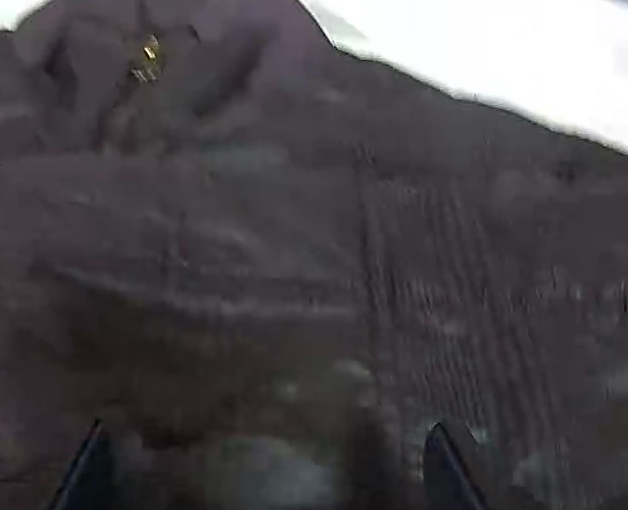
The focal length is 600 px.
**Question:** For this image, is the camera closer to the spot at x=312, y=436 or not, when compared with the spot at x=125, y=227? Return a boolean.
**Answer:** true

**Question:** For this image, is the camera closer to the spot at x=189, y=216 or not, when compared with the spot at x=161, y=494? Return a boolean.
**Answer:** false

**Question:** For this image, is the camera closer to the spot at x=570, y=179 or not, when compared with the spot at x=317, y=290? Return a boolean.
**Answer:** false

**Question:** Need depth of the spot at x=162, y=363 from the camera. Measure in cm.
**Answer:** ~16.1 centimetres

